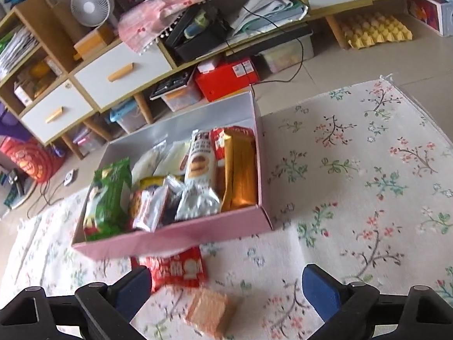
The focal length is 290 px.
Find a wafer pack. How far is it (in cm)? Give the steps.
Location: (211, 311)
Edge pixels: (191, 302), (231, 320)
Size in pixels = √((231 − 191)² + (320 − 302)²) = 44 px
Real size ≈ 3.9 cm
Depth = focal length × real size / size in pixels = 290 × 3.9 / 44 = 25.7 cm
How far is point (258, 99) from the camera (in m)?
1.00
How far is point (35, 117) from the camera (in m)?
1.08
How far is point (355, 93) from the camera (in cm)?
35.4
